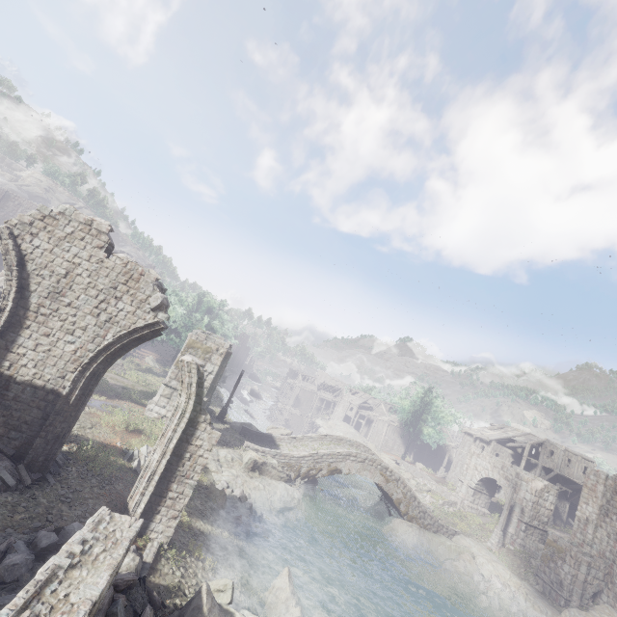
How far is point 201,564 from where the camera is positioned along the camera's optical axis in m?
10.6

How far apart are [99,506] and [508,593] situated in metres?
25.5

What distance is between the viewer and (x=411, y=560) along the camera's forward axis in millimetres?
21438

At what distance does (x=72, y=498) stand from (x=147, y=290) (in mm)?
6656

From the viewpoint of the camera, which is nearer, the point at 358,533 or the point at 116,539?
the point at 116,539

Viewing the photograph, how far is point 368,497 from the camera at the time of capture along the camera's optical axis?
96.0 feet

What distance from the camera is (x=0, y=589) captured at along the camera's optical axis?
582cm

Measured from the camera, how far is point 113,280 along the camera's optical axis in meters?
9.93

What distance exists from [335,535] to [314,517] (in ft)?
5.70

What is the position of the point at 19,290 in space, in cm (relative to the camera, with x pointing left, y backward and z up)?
(861, -920, 53)

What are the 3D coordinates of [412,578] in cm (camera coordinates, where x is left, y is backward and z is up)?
(-645, -1919, -1682)

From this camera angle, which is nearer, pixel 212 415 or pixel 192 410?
pixel 192 410

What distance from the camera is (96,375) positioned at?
9797 millimetres

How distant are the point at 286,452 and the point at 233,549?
10.5m

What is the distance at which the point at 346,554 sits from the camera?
1895cm

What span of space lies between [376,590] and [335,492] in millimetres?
11672

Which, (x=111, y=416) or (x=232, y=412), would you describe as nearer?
(x=111, y=416)

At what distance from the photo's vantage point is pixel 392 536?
23.7 metres

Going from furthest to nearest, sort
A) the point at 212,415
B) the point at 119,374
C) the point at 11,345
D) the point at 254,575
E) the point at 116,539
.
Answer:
the point at 212,415 > the point at 119,374 > the point at 254,575 > the point at 11,345 > the point at 116,539

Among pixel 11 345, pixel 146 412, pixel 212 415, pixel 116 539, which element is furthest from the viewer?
pixel 212 415

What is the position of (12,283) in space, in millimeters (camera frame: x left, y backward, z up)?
(8769, -9125, 727)

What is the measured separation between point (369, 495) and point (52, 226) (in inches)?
1254

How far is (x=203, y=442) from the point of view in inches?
410
